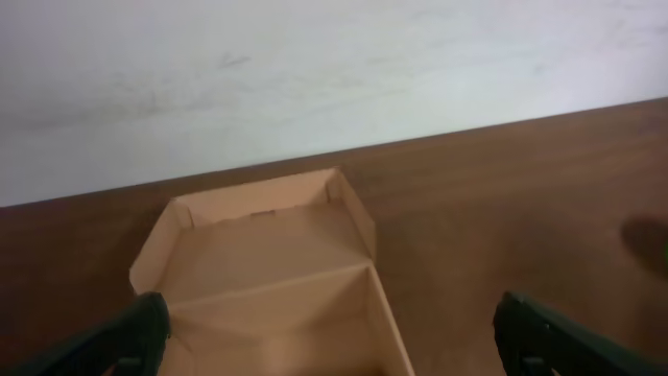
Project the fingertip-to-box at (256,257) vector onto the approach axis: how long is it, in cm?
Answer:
19.4
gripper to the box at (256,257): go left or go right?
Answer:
left
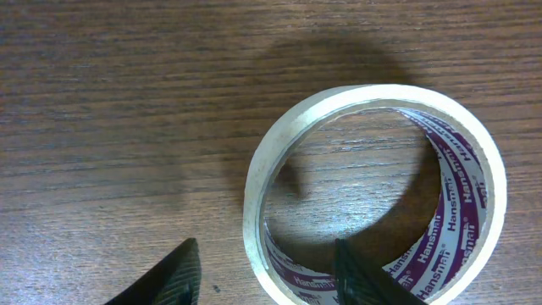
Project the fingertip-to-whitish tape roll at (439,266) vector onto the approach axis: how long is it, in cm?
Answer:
0.8
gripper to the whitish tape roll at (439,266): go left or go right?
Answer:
right
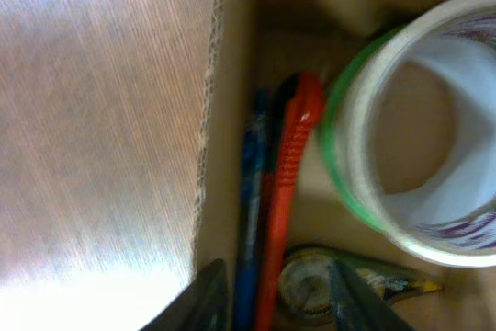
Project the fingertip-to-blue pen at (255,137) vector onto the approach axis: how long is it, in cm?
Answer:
6.5
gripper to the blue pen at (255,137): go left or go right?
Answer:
left
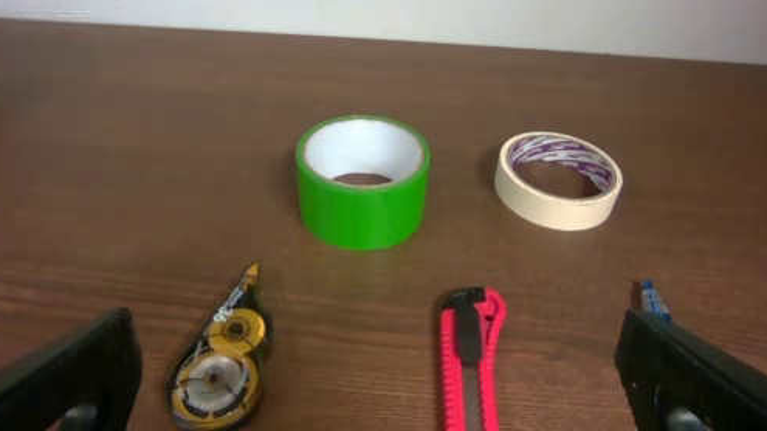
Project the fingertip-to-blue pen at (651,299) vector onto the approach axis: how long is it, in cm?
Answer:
16.5
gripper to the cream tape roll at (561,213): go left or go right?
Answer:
right
